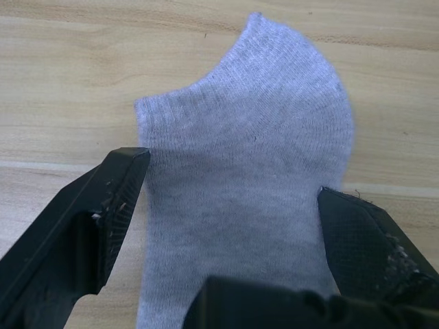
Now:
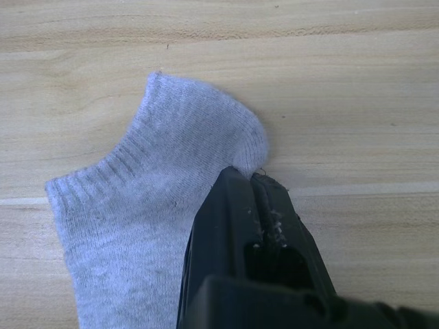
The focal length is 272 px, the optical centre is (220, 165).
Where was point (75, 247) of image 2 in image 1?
moved
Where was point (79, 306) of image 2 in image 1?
moved
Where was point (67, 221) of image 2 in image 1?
moved
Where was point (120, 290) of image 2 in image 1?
moved
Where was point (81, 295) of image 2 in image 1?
moved
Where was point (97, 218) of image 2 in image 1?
moved
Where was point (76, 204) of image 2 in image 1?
moved
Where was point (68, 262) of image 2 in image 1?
moved
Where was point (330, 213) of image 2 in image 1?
hidden
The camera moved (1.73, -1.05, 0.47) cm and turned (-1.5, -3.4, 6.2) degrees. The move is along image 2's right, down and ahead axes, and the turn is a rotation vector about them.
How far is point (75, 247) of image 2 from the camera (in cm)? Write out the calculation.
In image 1: it moved, so can't triangulate
Depth ≈ 9.9 cm
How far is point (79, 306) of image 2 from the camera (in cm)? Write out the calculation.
In image 1: it moved, so can't triangulate
Depth ≈ 9.7 cm
